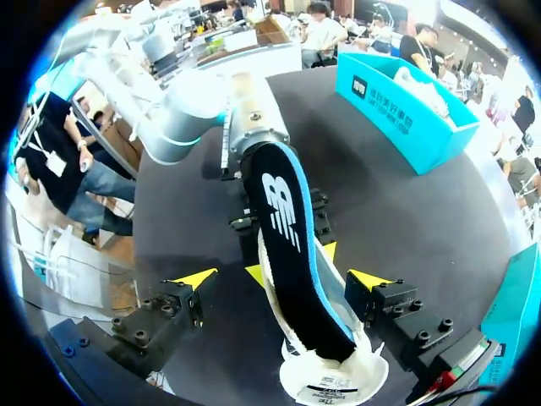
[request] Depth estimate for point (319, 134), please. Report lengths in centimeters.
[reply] About 36.9 centimeters.
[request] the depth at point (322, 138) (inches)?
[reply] About 14.3 inches.
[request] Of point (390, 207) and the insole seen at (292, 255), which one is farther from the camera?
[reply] Point (390, 207).
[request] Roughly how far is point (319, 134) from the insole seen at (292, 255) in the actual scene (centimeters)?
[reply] About 32.1 centimeters.
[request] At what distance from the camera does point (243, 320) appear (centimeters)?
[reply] About 22.3 centimeters.
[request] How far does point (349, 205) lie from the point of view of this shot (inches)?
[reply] About 11.4 inches.
